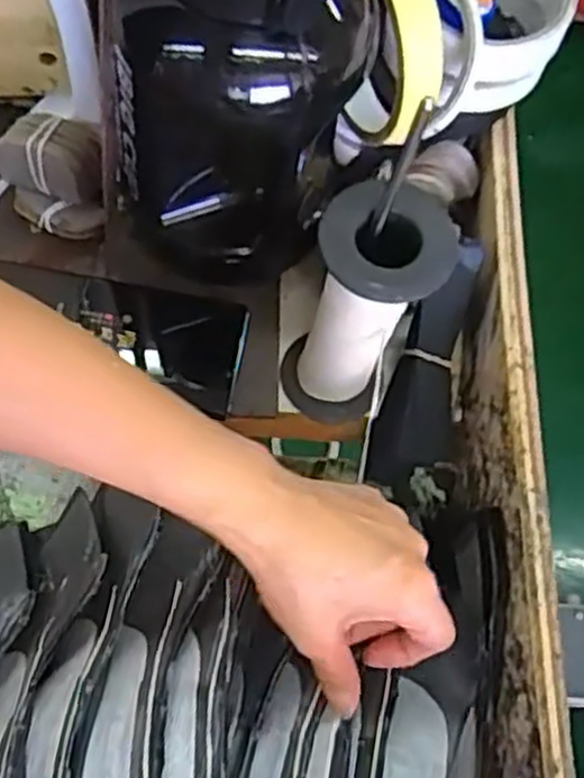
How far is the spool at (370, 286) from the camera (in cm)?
41.7
